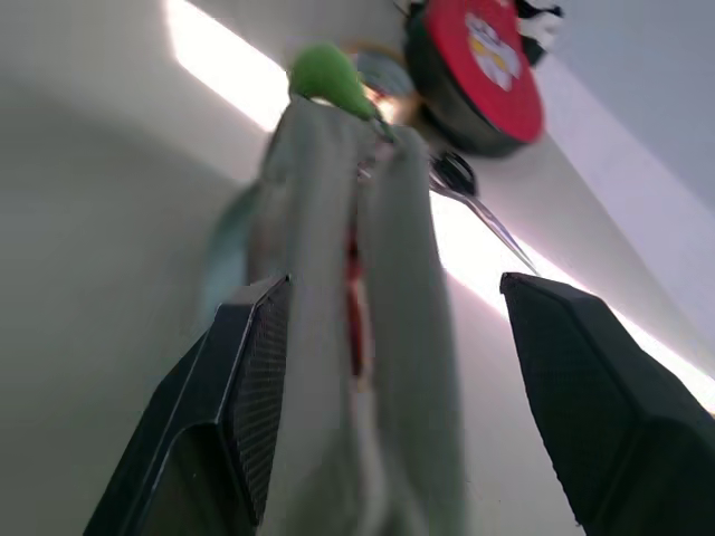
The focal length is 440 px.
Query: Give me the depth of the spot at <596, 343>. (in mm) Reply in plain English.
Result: About 68 mm.
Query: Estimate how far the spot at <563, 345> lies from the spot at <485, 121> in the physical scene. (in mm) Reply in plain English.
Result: ~463 mm
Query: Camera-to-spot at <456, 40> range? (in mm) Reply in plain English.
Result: 504 mm or so.
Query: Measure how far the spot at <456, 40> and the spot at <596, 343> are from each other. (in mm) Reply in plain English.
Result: About 522 mm apart.
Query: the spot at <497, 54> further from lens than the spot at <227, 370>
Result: Yes
